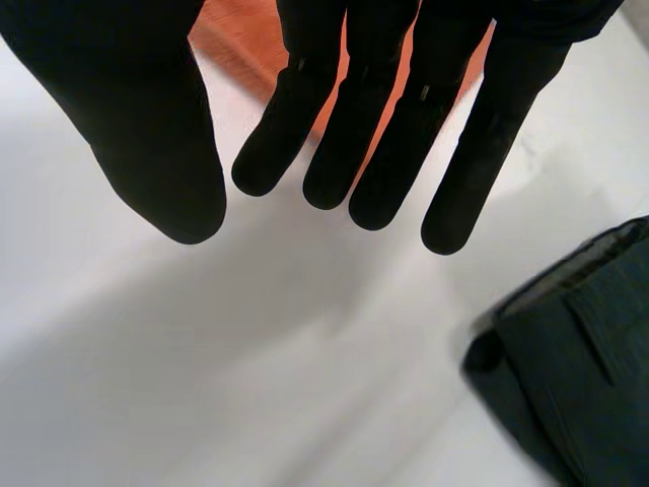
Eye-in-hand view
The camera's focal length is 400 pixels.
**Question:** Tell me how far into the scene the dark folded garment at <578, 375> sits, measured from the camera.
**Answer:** 22.4 centimetres

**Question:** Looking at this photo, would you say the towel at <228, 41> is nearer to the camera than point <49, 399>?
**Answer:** no

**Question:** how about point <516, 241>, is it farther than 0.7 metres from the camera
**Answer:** no

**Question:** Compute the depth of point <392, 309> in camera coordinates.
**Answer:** 25.0 centimetres

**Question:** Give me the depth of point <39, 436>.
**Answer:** 16.7 centimetres

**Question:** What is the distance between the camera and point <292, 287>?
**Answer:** 22.8 centimetres

